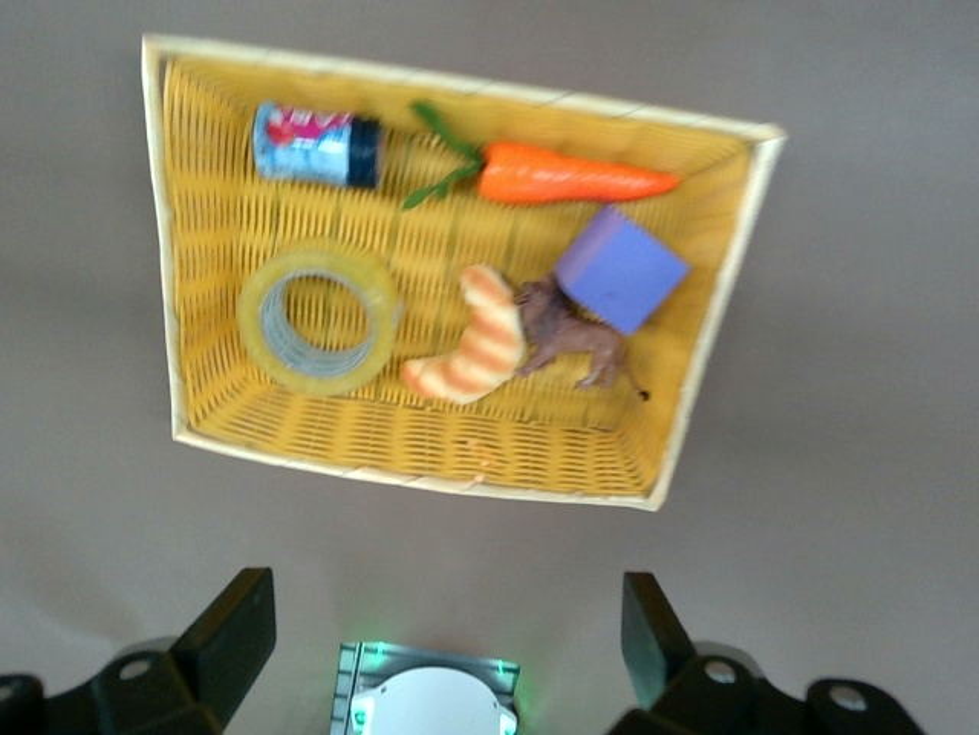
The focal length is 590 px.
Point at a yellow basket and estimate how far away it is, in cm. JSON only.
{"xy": [542, 440], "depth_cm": 49.9}
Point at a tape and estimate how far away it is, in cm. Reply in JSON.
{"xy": [308, 368], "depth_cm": 44.5}
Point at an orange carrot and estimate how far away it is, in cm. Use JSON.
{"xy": [517, 172], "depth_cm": 39.7}
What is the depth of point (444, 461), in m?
0.476
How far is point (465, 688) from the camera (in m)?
0.626
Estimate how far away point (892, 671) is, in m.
0.647
